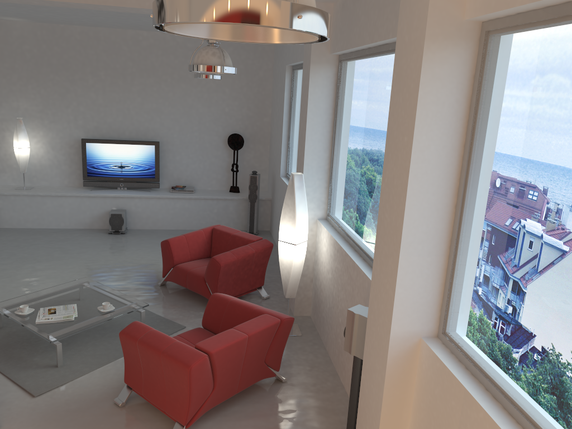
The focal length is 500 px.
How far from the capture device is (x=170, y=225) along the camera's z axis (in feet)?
30.0

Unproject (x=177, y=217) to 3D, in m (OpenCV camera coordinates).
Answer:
(-1.99, 0.06, 9.14)

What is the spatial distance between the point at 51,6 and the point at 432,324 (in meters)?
6.32

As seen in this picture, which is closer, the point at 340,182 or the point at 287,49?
the point at 340,182

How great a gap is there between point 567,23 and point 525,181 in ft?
2.21

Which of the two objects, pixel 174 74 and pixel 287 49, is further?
pixel 174 74

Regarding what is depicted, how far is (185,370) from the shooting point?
3.49 m

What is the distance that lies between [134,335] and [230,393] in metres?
0.90

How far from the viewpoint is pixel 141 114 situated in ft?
30.0

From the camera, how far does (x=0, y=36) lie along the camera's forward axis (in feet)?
27.8

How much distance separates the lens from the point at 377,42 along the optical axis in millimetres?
3851

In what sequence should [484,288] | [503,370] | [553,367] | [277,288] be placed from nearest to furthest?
[553,367] → [503,370] → [484,288] → [277,288]

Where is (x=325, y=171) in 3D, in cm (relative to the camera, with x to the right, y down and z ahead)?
(44, -48, 554)

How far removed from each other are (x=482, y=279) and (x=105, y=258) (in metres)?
6.18

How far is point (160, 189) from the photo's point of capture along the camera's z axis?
30.9ft

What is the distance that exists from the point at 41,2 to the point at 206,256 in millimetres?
3464

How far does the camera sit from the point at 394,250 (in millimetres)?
2908

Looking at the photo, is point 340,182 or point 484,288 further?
point 340,182

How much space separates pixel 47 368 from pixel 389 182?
3586 mm

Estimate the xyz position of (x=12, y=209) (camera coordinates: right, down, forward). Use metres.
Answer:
(-4.76, -0.09, 8.62)

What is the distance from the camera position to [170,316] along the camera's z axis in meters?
5.72

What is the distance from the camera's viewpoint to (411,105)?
106 inches

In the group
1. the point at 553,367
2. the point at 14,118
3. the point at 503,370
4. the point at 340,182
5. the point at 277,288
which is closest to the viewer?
the point at 553,367
